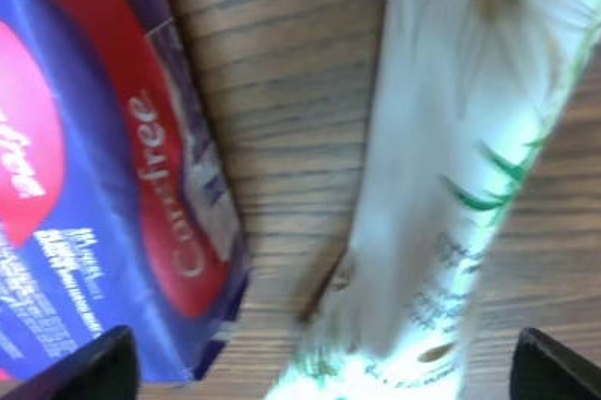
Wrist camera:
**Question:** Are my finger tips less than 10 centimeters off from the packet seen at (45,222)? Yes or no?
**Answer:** Yes

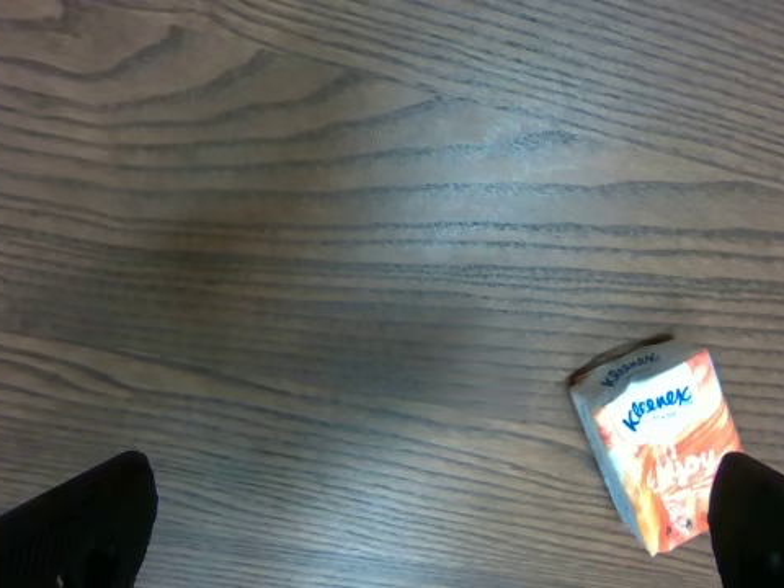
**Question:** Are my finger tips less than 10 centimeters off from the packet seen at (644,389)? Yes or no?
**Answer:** No

